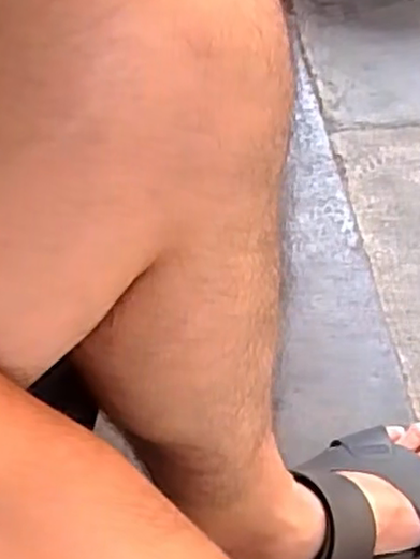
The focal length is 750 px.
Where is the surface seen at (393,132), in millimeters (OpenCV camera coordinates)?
(208, -167, 840)

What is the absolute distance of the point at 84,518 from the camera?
0.813ft

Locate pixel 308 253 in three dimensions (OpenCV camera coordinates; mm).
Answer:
(99, -26, 751)

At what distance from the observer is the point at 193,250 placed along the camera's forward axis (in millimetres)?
256

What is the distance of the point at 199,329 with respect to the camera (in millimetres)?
282

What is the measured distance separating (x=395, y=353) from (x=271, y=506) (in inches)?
10.69

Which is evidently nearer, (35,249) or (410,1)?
(35,249)

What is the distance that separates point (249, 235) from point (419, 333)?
1.536 ft

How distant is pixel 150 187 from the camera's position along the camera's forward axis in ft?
0.739

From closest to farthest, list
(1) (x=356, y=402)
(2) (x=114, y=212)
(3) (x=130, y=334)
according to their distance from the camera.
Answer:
1. (2) (x=114, y=212)
2. (3) (x=130, y=334)
3. (1) (x=356, y=402)

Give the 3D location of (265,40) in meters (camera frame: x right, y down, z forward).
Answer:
(0.017, -0.071, 0.222)

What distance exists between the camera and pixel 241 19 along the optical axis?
0.213 metres

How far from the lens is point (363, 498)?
1.724 feet

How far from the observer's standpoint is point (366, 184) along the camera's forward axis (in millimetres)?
814

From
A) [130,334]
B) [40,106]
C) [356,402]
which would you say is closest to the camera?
[40,106]

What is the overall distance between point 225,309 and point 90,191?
85 millimetres

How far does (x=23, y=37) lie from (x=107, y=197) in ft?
0.165

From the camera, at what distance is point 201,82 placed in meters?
0.211

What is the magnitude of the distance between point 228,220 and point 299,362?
0.434 meters

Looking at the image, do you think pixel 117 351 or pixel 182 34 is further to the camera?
pixel 117 351

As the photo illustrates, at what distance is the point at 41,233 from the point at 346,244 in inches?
22.14

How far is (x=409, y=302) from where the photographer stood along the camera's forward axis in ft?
2.348

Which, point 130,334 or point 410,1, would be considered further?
point 410,1
